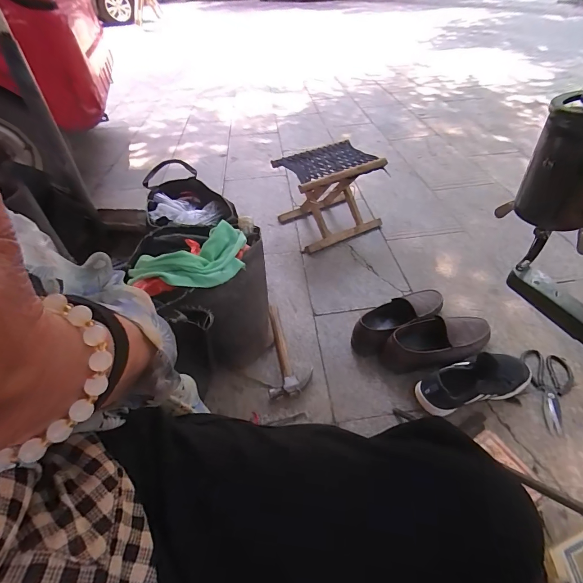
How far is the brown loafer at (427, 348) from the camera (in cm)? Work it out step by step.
Edge pixels: (379, 359), (490, 327)
True size ~ 27.3 cm
Size in pixels = sqrt((490 - 379)**2 + (359 - 327)**2) = 116 px
Focal length ~ 330 px
Distance from the camera = focal length * true size / size in pixels = 330 * 27.3 / 116 = 77.7 cm
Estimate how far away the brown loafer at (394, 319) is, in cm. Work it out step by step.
Edge pixels: (351, 348), (437, 291)
True size ~ 26.5 cm
Size in pixels = sqrt((437 - 351)**2 + (348 - 291)**2) = 103 px
Distance from the camera = focal length * true size / size in pixels = 330 * 26.5 / 103 = 84.9 cm
